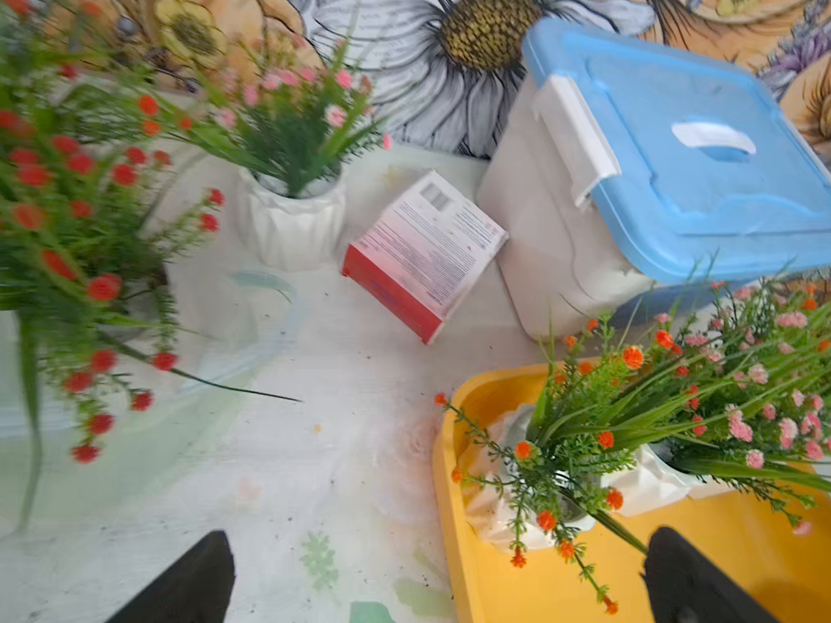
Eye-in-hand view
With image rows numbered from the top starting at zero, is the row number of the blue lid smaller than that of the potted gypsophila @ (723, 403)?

Yes

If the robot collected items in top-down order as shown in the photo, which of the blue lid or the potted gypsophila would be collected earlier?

The blue lid

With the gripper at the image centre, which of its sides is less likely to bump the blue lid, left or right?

Left

